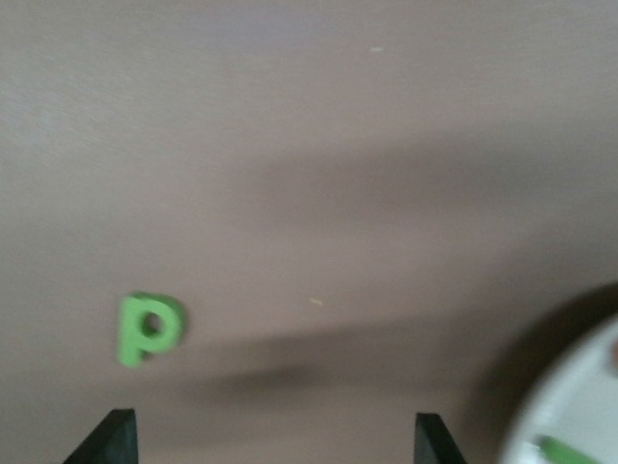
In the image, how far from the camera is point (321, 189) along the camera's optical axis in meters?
0.196

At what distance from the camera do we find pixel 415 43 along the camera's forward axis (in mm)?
185

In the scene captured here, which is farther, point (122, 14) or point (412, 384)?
point (412, 384)

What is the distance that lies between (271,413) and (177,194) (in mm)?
108

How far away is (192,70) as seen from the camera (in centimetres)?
18.7

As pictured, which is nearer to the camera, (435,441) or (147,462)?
(435,441)

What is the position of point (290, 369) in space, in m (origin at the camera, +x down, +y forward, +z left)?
(0.062, 0.211, 0.009)

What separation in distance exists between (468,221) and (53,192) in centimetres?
17.3

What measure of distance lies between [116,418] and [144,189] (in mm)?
94

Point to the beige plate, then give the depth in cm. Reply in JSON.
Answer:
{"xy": [601, 384], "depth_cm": 20.7}

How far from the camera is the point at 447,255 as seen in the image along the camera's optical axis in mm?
201

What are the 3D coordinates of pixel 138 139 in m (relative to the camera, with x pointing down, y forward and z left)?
(-0.037, 0.192, 0.069)

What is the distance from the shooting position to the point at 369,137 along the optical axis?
192mm

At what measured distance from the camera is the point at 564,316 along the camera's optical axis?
0.675ft

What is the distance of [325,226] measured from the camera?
199 millimetres

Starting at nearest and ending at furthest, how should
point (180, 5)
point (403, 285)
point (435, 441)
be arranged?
point (435, 441)
point (180, 5)
point (403, 285)

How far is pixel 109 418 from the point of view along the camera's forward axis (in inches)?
5.42

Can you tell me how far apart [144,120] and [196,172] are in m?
0.029
